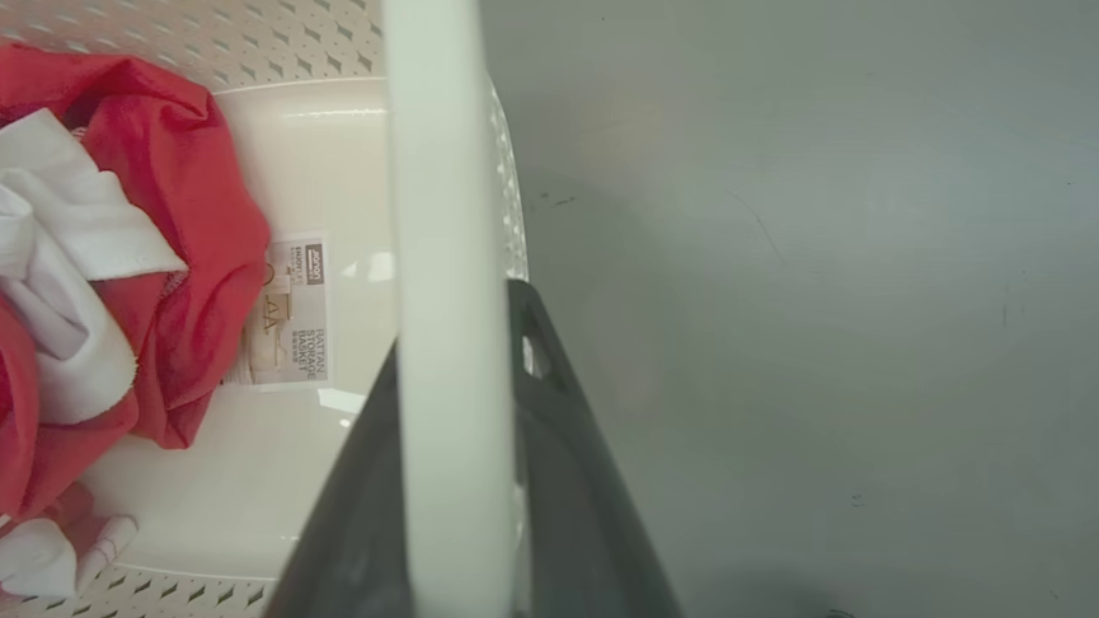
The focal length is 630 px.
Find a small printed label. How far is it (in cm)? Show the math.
Position in the image: (295, 309)
Edge pixels: (277, 240), (277, 388)
Size in pixels = 388 - 240 = 148 px
True size ≈ 5.5 cm
Distance from the camera = focal length × true size / size in pixels = 630 × 5.5 / 148 = 23.4 cm
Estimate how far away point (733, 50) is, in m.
0.326
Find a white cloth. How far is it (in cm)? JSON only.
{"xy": [56, 246], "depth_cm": 19.0}
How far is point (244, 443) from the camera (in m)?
0.235
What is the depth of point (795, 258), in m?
0.317
